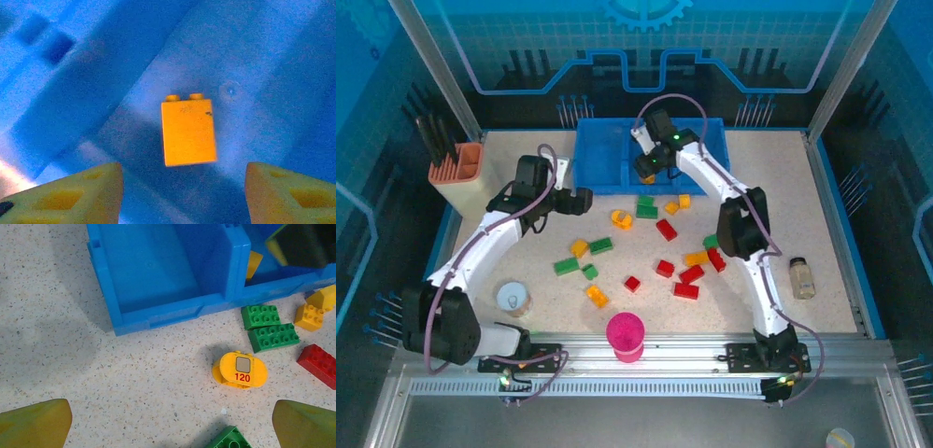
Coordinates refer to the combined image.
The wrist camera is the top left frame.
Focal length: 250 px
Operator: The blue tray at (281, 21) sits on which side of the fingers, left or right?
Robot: right
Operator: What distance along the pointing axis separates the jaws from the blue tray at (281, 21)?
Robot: ~5.2 inches
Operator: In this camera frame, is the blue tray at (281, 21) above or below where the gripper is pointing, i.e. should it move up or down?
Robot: up
